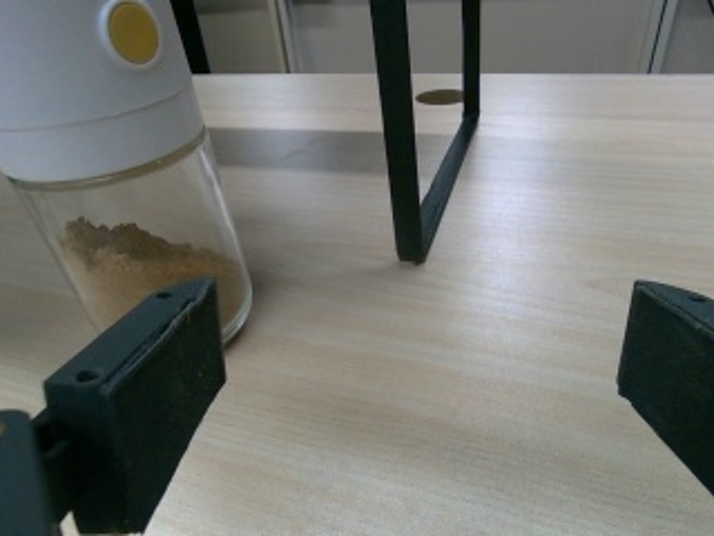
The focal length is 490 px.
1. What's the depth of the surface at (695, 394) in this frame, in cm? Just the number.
7.5
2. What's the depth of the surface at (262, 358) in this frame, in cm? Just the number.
23.8
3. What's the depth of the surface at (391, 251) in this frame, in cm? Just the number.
30.6
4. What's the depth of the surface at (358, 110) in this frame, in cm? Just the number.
55.2
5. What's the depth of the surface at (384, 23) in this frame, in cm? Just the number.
22.4
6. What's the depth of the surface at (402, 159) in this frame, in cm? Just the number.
25.8
